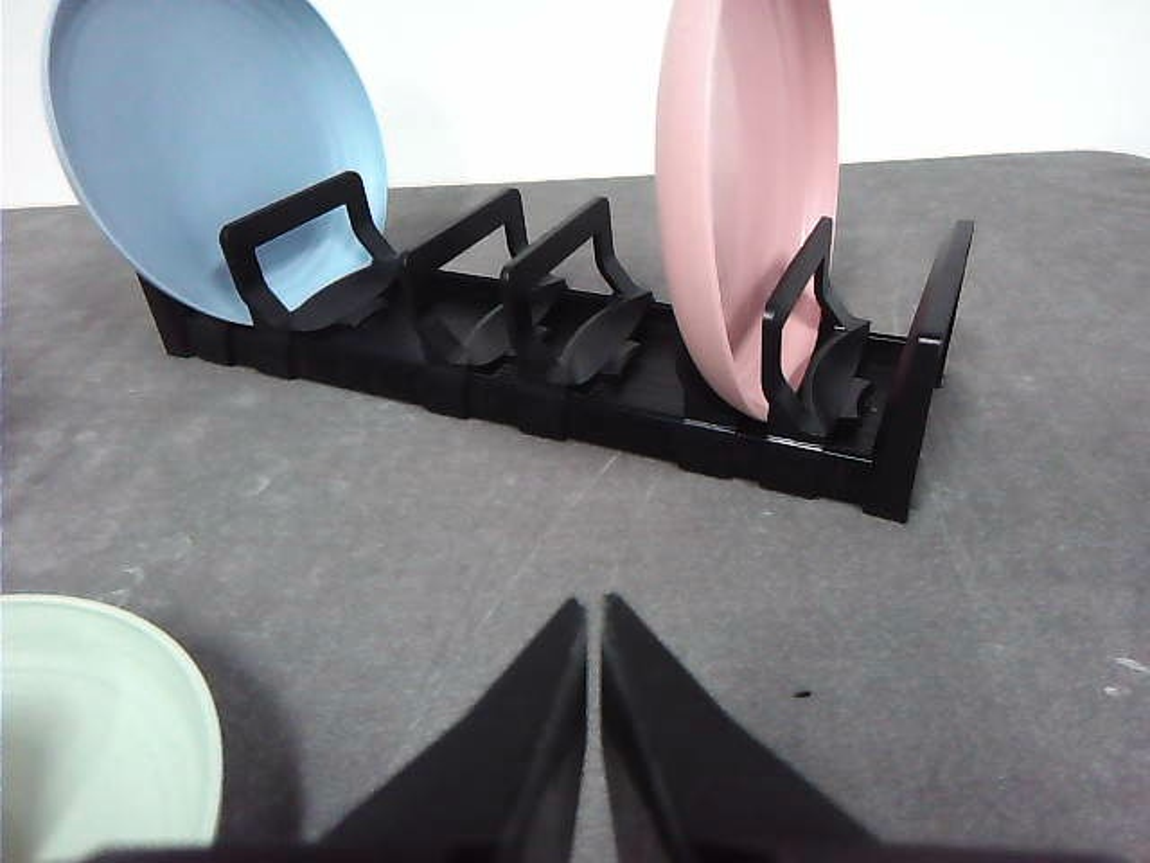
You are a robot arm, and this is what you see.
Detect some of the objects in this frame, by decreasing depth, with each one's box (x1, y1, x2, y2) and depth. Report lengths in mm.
black dish rack: [140, 173, 974, 521], 440 mm
light blue plate: [45, 0, 386, 324], 422 mm
pink plate: [656, 0, 839, 419], 365 mm
light green plate: [0, 595, 223, 863], 244 mm

